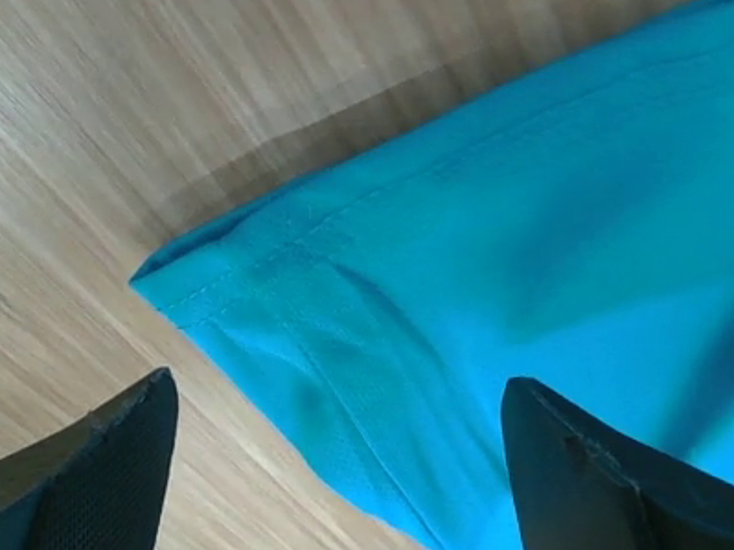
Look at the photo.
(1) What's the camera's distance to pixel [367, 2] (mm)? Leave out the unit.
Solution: 119
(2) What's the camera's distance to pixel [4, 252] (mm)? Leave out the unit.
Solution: 163
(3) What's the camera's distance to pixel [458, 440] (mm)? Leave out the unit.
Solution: 193
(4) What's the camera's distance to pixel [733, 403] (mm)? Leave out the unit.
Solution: 163
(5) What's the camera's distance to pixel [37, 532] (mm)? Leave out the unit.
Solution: 81
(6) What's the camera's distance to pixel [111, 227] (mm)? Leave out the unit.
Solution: 156
